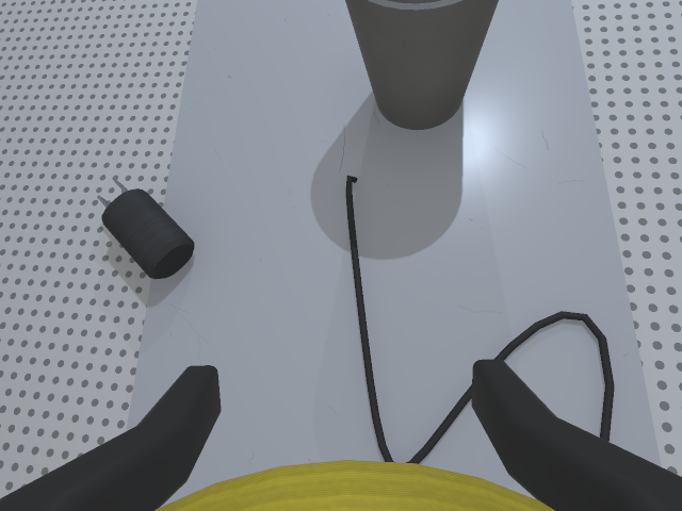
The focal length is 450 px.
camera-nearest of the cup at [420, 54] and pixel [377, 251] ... the cup at [420, 54]
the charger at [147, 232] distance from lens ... 8.9 inches
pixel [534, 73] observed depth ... 9.9 inches
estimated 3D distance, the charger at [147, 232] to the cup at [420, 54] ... 6.1 inches
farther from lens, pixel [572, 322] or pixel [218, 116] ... pixel [218, 116]
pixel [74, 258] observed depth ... 10.2 inches
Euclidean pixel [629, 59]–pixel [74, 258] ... 13.1 inches
